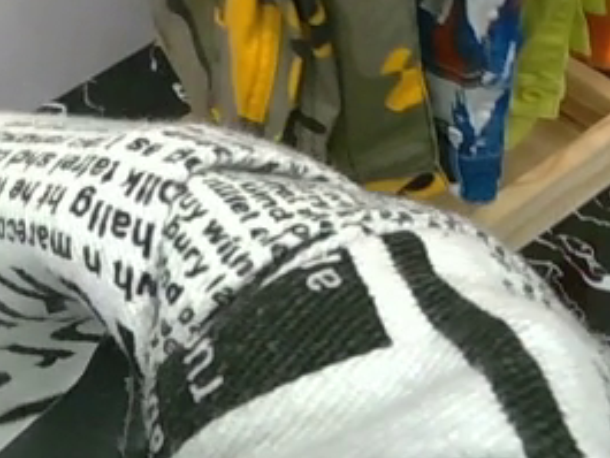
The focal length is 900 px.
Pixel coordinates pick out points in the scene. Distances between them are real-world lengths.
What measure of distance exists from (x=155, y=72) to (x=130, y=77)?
0.080ft

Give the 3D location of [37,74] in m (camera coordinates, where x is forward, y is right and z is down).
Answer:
(0.792, -0.243, -0.140)

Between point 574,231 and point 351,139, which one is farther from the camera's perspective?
point 574,231

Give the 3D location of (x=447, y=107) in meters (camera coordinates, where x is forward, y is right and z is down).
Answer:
(0.496, 0.076, -0.066)

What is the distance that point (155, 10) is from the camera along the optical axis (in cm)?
61.2

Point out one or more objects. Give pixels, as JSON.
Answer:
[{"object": "newsprint trousers", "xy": [40, 233]}]

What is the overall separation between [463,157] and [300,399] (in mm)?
447

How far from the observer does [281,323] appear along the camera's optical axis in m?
0.09

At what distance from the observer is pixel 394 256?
0.318 ft

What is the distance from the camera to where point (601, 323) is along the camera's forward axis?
60.2cm

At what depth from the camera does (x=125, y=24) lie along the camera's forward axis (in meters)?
0.82

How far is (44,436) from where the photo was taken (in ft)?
0.30

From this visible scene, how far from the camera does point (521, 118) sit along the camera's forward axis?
1.834 ft

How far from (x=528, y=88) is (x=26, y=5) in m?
0.43

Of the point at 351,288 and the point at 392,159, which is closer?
the point at 351,288

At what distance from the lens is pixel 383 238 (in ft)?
0.33

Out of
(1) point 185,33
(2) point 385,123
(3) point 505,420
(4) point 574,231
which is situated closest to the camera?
(3) point 505,420

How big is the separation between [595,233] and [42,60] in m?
0.48
